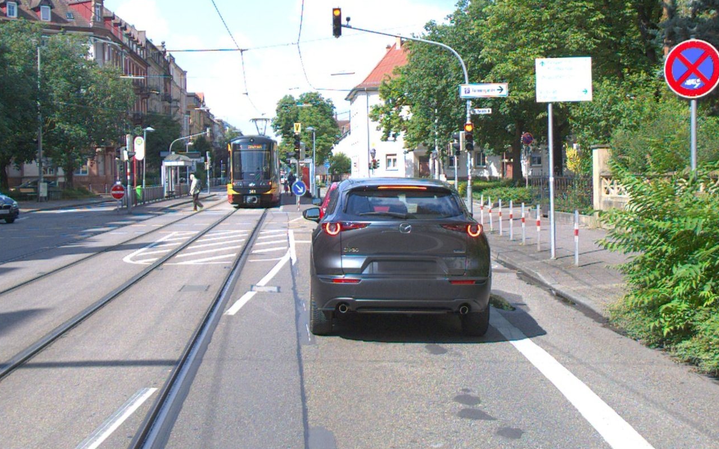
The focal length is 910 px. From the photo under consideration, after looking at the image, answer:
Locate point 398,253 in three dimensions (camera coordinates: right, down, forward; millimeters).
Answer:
(364, 254, 8468)

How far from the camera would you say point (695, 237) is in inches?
342

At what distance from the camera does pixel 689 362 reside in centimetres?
805

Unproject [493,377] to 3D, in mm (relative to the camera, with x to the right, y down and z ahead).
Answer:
(1059, 1151, 7234)

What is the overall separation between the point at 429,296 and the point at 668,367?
84.3 inches

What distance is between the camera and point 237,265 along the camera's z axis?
16204 mm

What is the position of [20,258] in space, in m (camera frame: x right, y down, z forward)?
(-6.83, 0.65, 18.40)

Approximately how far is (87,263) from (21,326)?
754 centimetres

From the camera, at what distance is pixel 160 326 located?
9.56m

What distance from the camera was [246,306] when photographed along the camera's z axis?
10.9m

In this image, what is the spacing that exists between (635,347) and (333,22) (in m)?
20.5

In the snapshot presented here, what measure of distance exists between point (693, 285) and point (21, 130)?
56781mm

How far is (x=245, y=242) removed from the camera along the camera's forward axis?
2151 cm

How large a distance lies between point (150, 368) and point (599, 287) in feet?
25.4

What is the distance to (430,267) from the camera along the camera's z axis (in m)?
8.65

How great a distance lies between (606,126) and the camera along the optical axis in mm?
24053

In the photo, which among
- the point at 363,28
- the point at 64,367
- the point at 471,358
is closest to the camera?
the point at 64,367

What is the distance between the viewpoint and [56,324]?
9743mm

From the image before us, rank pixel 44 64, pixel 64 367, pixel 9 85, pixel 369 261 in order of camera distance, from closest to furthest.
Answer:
1. pixel 64 367
2. pixel 369 261
3. pixel 9 85
4. pixel 44 64

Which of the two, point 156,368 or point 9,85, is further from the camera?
point 9,85

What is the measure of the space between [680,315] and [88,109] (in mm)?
66597

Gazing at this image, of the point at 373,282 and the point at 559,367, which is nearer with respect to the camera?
the point at 559,367
